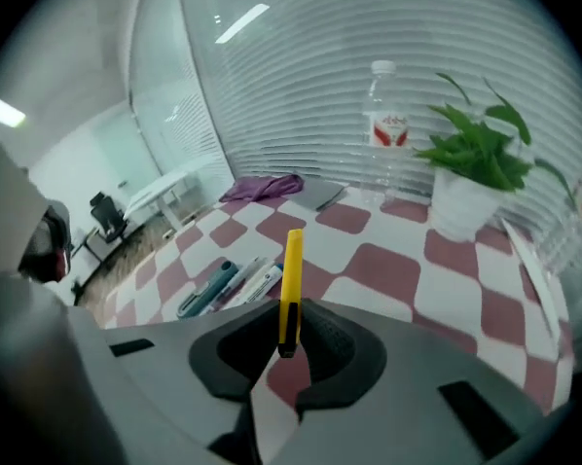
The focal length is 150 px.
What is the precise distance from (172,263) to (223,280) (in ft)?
0.53

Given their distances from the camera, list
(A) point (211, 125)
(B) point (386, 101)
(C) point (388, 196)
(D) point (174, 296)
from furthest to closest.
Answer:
(A) point (211, 125), (C) point (388, 196), (D) point (174, 296), (B) point (386, 101)

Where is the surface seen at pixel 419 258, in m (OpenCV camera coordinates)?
(0.165, 0.035, 0.151)

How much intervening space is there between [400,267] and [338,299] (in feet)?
0.29

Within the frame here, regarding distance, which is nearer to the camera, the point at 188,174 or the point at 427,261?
the point at 427,261

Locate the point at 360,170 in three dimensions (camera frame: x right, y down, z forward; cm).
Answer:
(16.6, -14.6, 31.2)

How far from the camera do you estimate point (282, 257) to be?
208mm

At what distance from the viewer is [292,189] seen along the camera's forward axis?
33.8 centimetres

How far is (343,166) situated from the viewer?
13.26 inches

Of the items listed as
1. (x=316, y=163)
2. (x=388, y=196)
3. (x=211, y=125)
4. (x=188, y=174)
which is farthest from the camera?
(x=188, y=174)

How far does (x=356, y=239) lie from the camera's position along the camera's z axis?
200 mm

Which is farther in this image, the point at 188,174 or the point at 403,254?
the point at 188,174

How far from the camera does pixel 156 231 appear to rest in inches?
81.03

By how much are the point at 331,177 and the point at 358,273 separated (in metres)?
0.28

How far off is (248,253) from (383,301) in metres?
0.20

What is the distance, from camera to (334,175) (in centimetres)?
36.8

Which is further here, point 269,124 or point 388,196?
point 269,124

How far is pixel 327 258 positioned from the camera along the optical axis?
0.622 ft

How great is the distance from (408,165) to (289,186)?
10.39 inches

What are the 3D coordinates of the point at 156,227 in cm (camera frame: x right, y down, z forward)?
(-246.0, -7.5, 213.5)

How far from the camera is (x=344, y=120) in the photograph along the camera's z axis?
261 millimetres

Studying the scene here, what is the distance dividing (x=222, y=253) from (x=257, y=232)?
0.07 metres

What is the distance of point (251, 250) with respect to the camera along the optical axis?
0.763 ft
